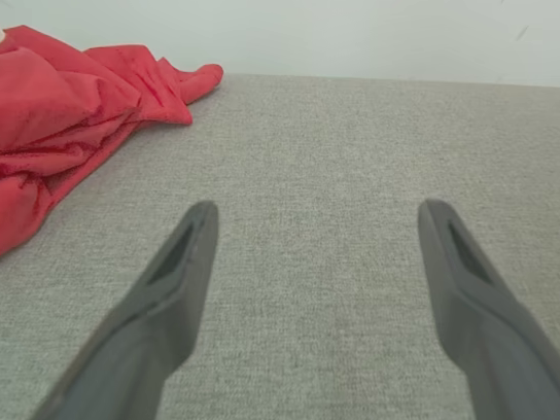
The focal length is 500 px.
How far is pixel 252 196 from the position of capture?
0.255 metres

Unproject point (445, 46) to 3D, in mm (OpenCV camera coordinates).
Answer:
(189, -187, 552)

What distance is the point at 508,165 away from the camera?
0.920ft

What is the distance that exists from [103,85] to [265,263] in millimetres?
138

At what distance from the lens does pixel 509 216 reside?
0.796 feet

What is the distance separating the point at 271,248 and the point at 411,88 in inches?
8.88

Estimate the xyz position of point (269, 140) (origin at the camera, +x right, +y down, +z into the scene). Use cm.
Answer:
(-0.6, -4.2, 30.2)

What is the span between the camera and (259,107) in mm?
343

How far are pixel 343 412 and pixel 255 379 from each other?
33 millimetres

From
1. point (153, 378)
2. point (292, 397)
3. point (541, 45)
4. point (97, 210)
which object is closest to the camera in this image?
point (153, 378)

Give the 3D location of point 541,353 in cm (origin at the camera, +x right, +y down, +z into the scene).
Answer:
(3.6, 2.0, 6.7)

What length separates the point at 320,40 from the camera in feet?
1.810

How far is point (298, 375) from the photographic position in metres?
0.178

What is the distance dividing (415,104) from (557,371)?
12.30 inches

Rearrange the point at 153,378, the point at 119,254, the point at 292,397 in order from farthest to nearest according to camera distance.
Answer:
the point at 119,254, the point at 292,397, the point at 153,378

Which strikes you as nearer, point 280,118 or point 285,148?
point 285,148

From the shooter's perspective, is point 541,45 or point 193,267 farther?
point 541,45

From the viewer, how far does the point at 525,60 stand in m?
0.558

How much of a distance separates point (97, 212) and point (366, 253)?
0.132m

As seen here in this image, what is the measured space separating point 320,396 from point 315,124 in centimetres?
19.3

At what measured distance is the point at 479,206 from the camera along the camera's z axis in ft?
0.817

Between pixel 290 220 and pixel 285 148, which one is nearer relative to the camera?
pixel 290 220

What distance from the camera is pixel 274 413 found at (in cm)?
16.9
